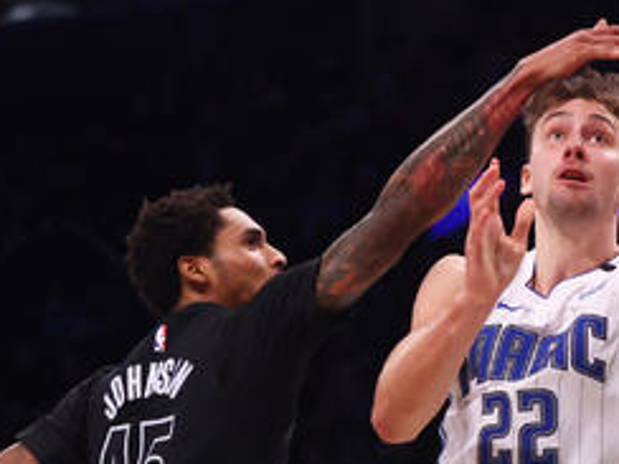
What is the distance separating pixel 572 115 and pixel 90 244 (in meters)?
15.0

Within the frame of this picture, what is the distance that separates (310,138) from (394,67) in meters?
1.25

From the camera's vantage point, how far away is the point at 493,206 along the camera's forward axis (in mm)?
3679

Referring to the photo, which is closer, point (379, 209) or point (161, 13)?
point (379, 209)

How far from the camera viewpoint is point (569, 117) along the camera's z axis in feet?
14.1

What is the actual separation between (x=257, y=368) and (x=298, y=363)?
0.09m

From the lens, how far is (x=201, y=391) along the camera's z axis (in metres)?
4.03

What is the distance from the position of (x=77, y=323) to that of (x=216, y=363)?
1383 centimetres

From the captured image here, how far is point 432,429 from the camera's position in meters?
12.9

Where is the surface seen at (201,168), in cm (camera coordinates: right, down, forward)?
(-109, -64, 1925)

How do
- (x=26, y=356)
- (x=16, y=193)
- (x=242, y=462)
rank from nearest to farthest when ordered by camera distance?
(x=242, y=462) < (x=26, y=356) < (x=16, y=193)

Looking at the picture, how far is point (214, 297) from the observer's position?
434 cm

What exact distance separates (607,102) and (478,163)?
1.66 feet

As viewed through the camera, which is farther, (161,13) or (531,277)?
(161,13)

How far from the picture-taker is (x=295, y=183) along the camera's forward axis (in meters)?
18.2

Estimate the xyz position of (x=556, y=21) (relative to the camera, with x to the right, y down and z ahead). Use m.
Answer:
(2.61, -2.22, 19.87)

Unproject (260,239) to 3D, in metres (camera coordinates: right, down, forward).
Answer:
(-0.11, 0.02, 4.39)

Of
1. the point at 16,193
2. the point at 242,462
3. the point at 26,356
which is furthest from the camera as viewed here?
the point at 16,193

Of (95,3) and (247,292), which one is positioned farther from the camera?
(95,3)

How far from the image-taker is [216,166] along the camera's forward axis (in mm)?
19095

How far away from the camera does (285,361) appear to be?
400 centimetres

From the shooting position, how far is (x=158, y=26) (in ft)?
75.1

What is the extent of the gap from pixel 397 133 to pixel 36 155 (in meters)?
5.54
